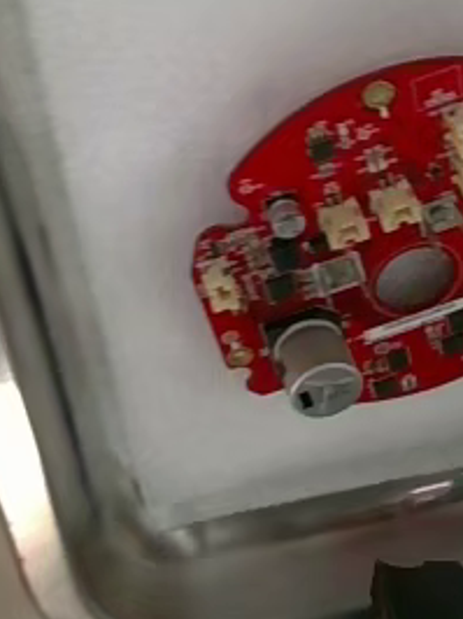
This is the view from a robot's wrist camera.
How far back from the lens is the circuit board at (x=412, y=259)? Answer in a sentence. The camera sees the circuit board at (x=412, y=259) at a depth of 0.201 m.
Is point (x=63, y=29) more remote from the camera than point (x=154, y=550)? no
Let me know the depth of point (x=205, y=431). Answer in a sentence. Relative to the camera, point (x=205, y=431) sits at a depth of 0.230 m.
Tell me whether point (x=426, y=364) is closer to the camera than point (x=252, y=254). no
what is distance of point (x=84, y=541) to the camera
Answer in a sentence. The range from the camera to point (x=84, y=541) is 0.216 m.
